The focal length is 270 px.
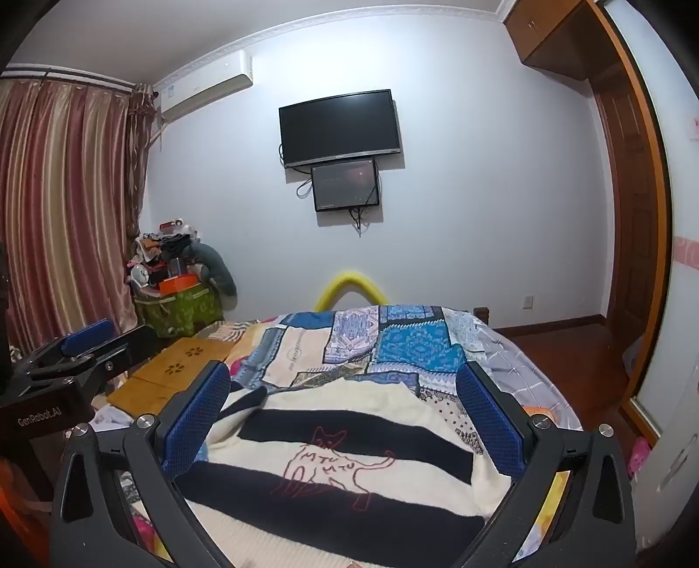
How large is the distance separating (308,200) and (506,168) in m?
1.34

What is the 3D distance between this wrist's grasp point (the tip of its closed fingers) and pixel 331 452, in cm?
30.4

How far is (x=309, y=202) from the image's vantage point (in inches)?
65.55

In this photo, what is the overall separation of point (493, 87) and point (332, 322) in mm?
1851

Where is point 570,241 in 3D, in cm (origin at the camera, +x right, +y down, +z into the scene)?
(167.4, -35.6, 141.9)

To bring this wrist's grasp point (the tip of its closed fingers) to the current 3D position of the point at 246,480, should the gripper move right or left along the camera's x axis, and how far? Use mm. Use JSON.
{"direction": "left", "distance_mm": 122}

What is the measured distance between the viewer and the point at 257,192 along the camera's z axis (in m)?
1.70

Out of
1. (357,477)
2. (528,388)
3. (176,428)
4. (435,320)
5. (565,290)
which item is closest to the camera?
(176,428)

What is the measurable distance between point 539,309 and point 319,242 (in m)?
1.67

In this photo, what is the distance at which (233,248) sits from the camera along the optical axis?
183.0cm

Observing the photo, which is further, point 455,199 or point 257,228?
point 257,228

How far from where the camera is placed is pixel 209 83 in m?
1.38

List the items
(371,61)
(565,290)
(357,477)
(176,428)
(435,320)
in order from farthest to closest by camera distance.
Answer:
1. (565,290)
2. (371,61)
3. (435,320)
4. (357,477)
5. (176,428)

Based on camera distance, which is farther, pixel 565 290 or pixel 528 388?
pixel 565 290

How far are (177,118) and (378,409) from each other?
98.50 inches

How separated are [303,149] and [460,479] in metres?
1.72

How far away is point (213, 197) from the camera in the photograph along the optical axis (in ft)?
5.75

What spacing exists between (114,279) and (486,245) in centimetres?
259.8

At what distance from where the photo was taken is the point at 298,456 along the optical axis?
1.094 feet

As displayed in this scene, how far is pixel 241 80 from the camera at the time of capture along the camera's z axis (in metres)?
1.41

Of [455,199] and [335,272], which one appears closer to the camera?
[455,199]

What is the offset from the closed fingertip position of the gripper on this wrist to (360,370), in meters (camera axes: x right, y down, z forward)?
(0.044, 0.160, 0.507)

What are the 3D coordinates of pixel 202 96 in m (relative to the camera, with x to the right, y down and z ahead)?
(-1.070, -1.490, 1.476)

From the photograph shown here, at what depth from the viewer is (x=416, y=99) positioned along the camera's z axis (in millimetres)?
1360

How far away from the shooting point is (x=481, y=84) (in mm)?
1238

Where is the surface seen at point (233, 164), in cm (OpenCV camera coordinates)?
(-76.7, -89.7, 166.3)

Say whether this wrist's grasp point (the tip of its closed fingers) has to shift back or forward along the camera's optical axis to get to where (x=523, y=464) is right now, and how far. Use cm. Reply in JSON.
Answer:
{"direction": "back", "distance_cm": 7.2}
